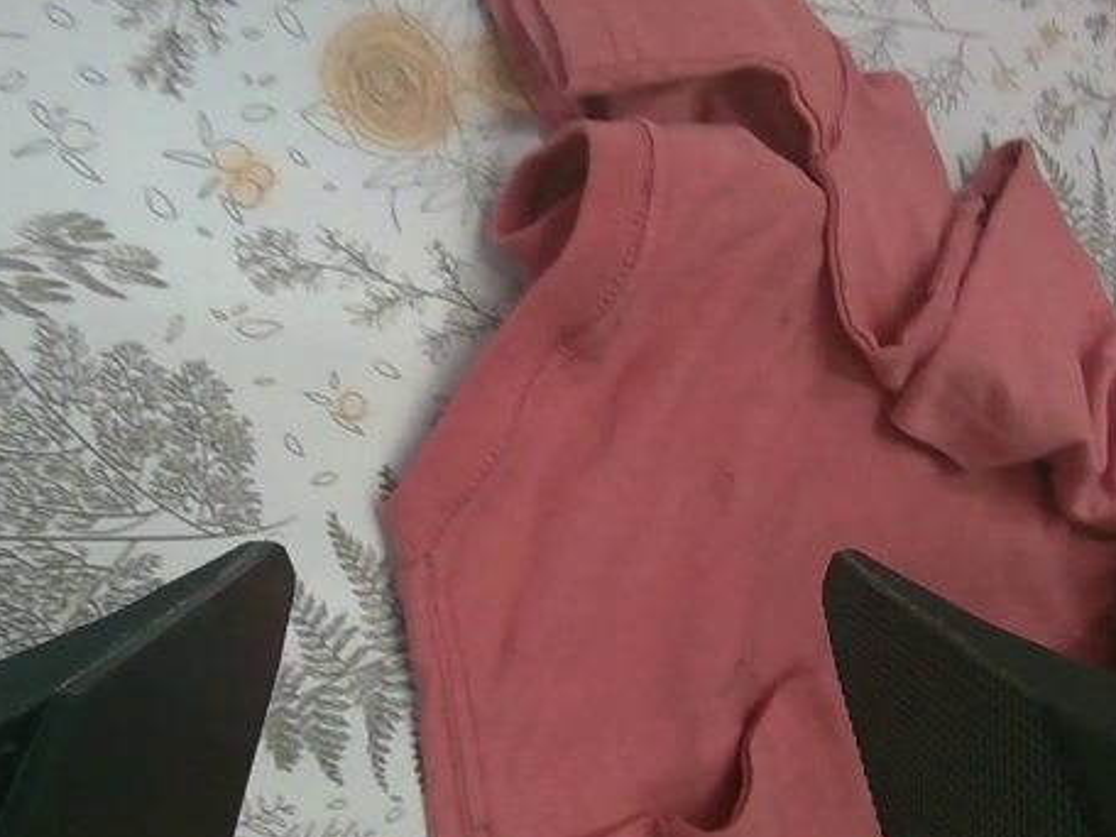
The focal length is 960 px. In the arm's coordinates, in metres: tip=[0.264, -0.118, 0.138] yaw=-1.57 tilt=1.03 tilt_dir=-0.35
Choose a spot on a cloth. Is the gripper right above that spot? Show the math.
Cloth: pixel (781, 351)
Where the gripper would land: (323, 542)
Offset right in the image: about 0.152 m
Offset up in the image: about 0.063 m
Image right, in the arm's axes = (cos(yaw), sin(yaw)) = (cos(-1.57), sin(-1.57)) = (0.001, -1.000)
Image up, in the arm's axes = (-sin(yaw), cos(yaw)) = (1.000, 0.001)
Move = offset right * image right + offset up * image up = 0.152 * (0.001, -1.000) + 0.063 * (1.000, 0.001) = (0.063, -0.152) m
Goal = tip + move = (0.264, -0.118) + (0.063, -0.152) = (0.327, -0.270) m
Distance to move = sqrt(0.063^2 + (-0.152)^2) = 0.165 m
Lined up (within 0.02 m)? 0.165 >= 0.02, so no
